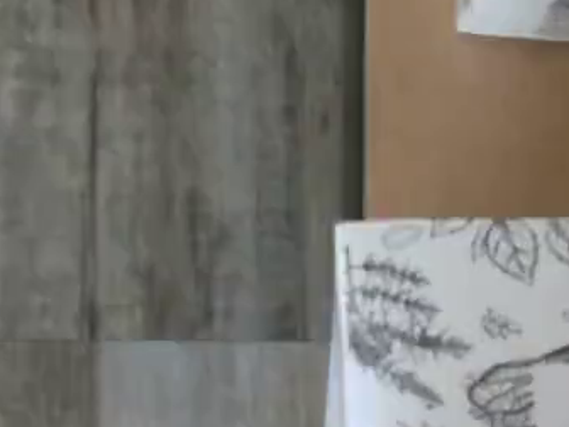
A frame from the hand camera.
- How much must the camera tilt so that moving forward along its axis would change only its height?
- Approximately 12°.
